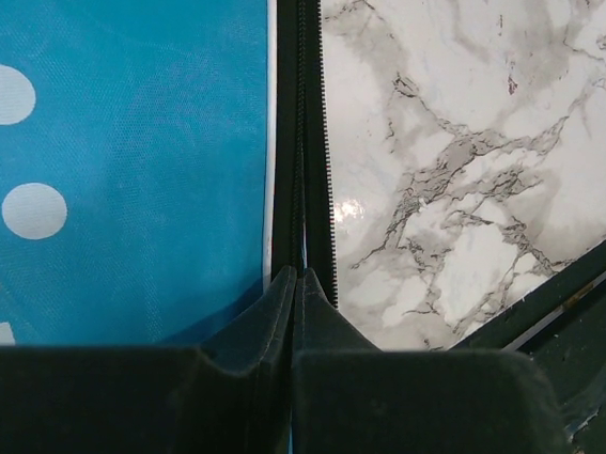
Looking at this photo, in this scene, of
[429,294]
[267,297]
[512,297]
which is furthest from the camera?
[512,297]

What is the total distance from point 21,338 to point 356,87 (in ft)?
0.470

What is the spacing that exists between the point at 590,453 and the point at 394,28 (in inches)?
10.87

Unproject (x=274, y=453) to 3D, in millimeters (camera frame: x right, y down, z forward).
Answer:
(-5, 41, 76)

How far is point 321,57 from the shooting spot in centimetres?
15.9

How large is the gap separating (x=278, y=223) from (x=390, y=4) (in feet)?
0.339

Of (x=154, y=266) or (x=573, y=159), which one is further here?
(x=573, y=159)

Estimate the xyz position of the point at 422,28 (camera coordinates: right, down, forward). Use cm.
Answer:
(5.2, -8.7, 18.0)

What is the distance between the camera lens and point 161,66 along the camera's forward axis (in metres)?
0.135

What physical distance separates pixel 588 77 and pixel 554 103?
0.117 ft

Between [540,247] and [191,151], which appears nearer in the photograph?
[191,151]

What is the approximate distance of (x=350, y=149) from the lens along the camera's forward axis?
168 millimetres

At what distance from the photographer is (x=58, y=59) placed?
0.123 metres

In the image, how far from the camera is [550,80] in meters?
0.219

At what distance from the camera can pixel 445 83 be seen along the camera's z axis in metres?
0.187

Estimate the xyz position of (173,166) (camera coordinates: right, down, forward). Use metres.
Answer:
(-0.043, -0.020, 0.139)

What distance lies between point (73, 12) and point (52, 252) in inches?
2.80

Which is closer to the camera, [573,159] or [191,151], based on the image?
[191,151]

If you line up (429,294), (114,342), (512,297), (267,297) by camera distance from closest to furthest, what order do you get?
(267,297) → (114,342) → (429,294) → (512,297)

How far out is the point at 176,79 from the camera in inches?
5.40

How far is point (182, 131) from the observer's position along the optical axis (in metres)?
0.139

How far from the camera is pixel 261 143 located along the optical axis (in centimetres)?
15.1

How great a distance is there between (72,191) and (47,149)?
1.4 cm
